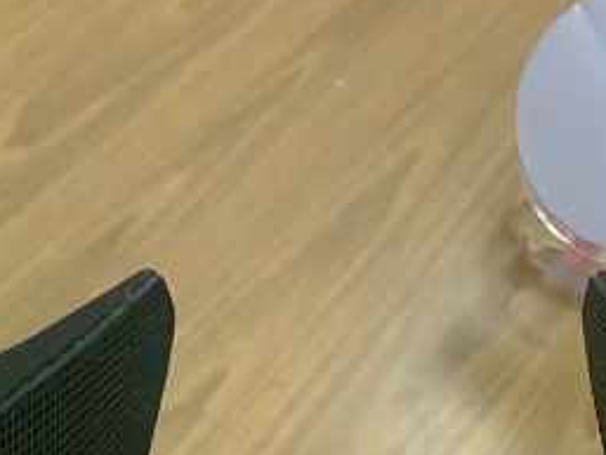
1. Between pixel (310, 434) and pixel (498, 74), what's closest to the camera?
The closer one is pixel (310, 434).
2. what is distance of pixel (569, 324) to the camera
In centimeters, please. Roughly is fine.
It's about 39 centimeters away.
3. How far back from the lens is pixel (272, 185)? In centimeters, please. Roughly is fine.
Around 42 centimeters.
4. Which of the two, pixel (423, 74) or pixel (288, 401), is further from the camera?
Farther: pixel (423, 74)
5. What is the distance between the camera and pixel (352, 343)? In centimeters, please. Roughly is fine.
Depth: 39 centimeters.
